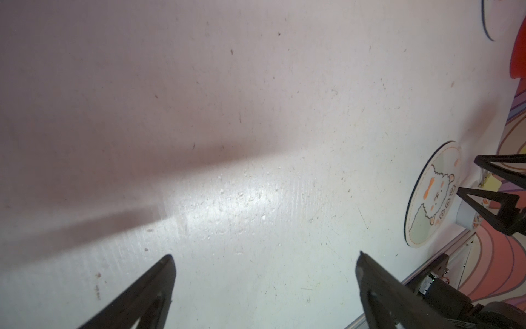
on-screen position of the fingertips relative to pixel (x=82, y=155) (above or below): Below.
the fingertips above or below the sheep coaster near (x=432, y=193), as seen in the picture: Below.
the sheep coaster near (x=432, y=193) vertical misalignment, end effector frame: Down 93 millimetres.
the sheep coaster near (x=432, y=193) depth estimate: 304 millimetres.
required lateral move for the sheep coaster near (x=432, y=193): Right.
